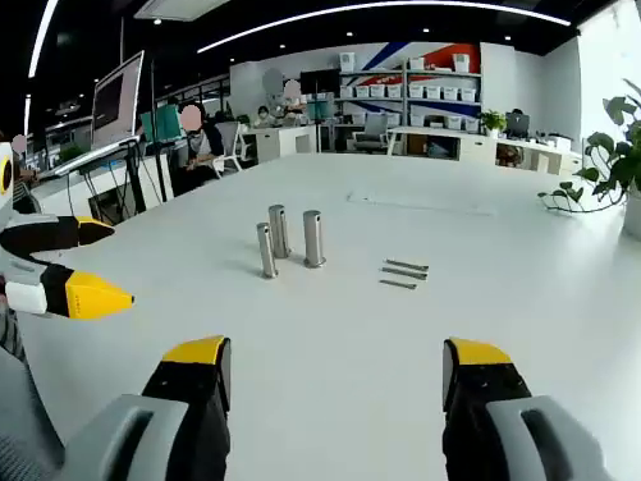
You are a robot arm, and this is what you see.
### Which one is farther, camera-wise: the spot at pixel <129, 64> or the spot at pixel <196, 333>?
spot at pixel <129, 64>

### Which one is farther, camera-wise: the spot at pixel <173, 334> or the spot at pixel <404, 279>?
spot at pixel <404, 279>

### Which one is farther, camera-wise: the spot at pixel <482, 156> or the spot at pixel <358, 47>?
spot at pixel <358, 47>

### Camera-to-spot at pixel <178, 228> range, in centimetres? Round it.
45

